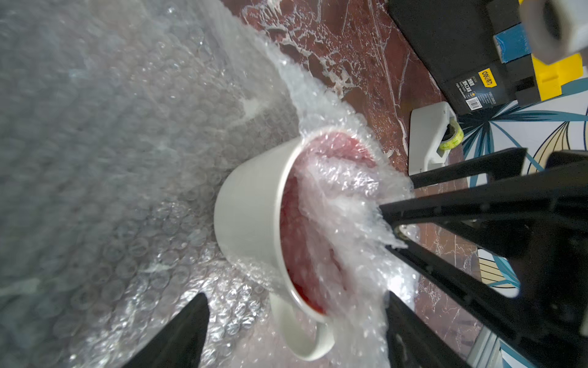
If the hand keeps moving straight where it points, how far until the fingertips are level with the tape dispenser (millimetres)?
roughly 244 millimeters
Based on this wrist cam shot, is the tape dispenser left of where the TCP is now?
no
